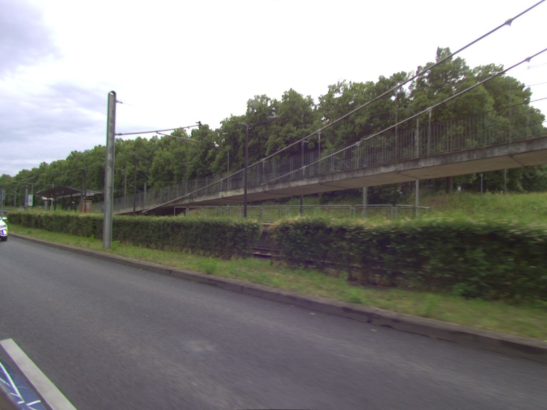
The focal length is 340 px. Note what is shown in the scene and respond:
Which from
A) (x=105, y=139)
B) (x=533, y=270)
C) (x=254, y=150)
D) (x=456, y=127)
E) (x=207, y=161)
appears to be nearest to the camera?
(x=533, y=270)

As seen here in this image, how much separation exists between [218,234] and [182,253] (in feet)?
7.84

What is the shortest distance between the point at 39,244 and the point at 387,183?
16816mm

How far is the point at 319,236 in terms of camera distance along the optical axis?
7522 mm

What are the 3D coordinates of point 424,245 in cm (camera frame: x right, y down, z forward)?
(264, 70, 595)

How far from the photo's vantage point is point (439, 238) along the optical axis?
5772 millimetres

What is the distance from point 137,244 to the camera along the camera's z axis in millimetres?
13785

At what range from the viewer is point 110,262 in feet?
33.1

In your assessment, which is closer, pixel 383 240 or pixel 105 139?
pixel 383 240

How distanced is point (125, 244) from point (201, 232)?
230 inches

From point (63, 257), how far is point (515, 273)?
12.9 m

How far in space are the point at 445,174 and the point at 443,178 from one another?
46.5 inches

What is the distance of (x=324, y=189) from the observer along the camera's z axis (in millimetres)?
17273

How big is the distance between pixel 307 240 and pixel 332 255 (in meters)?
0.64

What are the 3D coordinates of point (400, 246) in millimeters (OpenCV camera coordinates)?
(2333, 749, 6275)

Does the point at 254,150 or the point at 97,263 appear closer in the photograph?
the point at 97,263

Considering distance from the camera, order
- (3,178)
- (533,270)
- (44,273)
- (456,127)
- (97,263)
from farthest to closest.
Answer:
(3,178)
(456,127)
(97,263)
(44,273)
(533,270)

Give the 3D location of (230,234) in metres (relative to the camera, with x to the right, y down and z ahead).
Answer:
(-1.23, 0.82, 9.81)

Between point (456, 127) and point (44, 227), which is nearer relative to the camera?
point (44, 227)

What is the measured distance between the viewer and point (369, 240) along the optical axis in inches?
262

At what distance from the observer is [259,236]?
955cm

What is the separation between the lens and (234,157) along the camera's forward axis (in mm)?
57742

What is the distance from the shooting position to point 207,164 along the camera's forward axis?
60715 mm
